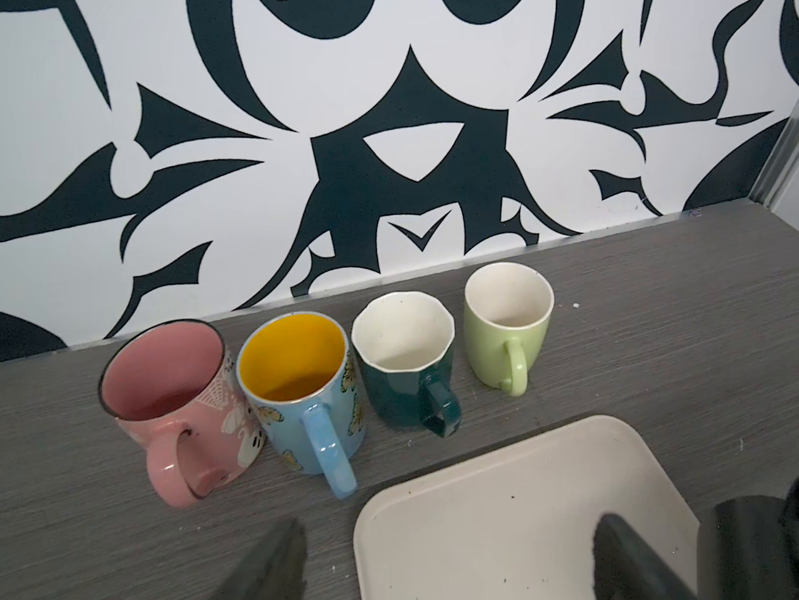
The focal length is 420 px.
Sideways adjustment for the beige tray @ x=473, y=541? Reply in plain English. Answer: Lining my fingers up with the beige tray takes a sideways move of 0.026m right.
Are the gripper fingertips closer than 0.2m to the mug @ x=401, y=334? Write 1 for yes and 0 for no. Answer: 0
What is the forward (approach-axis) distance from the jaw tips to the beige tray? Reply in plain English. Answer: Counting only the direction the gripper points, the beige tray is ahead of the jaw tips by 0.164m.
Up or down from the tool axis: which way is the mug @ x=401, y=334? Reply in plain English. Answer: For pointing at the mug @ x=401, y=334, the required vertical shift in the gripper's frame is down.
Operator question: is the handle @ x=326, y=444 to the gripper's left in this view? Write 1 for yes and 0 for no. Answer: 1
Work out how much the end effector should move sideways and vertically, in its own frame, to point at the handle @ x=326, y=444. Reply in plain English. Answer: To center the handle @ x=326, y=444 on the tool axis, the gripper moves 0.080m left and 0.129m down.
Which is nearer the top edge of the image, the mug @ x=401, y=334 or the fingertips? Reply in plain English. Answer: The mug @ x=401, y=334 is closer to the top edge than the fingertips.
